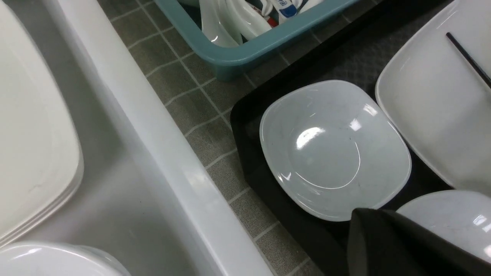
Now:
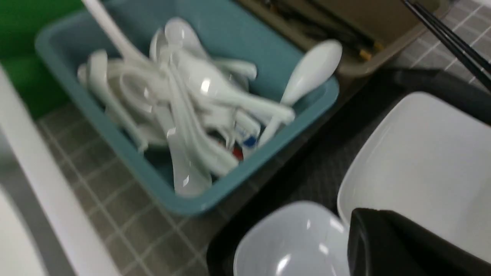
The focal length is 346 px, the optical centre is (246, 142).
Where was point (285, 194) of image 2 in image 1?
[319, 73]
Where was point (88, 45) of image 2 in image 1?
out of view
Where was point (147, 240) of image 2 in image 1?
[170, 93]
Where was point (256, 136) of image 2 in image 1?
[297, 7]
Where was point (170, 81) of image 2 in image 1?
out of view
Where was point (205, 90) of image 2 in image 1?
out of view
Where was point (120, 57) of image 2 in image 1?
out of view
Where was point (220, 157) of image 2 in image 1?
[253, 22]
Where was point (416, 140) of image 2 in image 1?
[468, 40]
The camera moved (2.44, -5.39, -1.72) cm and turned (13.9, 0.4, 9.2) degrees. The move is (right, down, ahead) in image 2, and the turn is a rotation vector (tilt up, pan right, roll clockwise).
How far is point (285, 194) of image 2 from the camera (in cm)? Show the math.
In image 1: (319, 73)
Lens distortion: small
Without the rotation = (319, 73) rotated by (-13.9, -0.4, -9.2) degrees = (310, 147)
Shift in y = 147 - 194 = -47 px
Pixels from centre = 147 - 142 = 5 px
Depth = (focal length * move down - pixels from centre * move ahead) / shift = (346 * (-5.39) - 5 * (-1.72)) / (-47) = (-1864.94 - (-8.6)) / (-47) = -1856.34 / (-47) = 39.5 cm
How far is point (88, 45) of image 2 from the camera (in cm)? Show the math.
In image 1: out of view, so can't triangulate
Depth by eye ~ 44.3 cm
